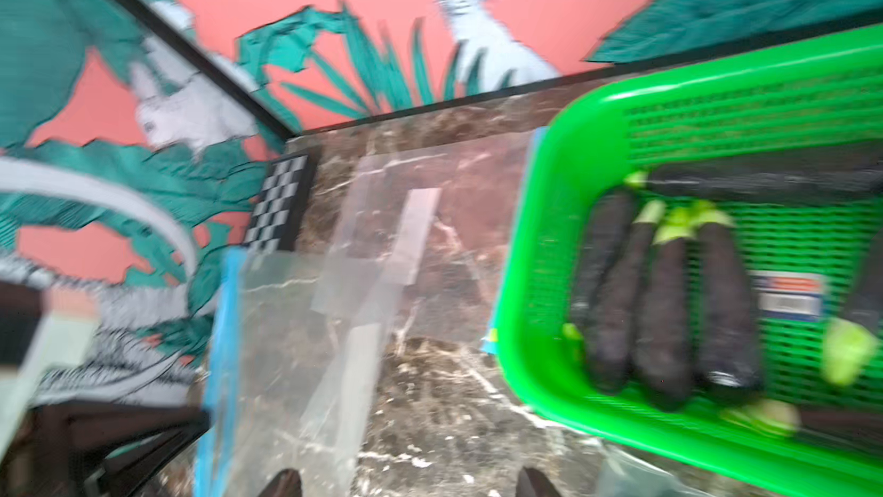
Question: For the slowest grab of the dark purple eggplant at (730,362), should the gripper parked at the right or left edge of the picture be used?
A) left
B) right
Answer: A)

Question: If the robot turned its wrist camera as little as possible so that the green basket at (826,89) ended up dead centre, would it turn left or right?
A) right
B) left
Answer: A)

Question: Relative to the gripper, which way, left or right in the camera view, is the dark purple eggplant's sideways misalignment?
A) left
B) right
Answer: B)

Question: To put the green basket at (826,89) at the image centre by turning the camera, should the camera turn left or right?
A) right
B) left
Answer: A)

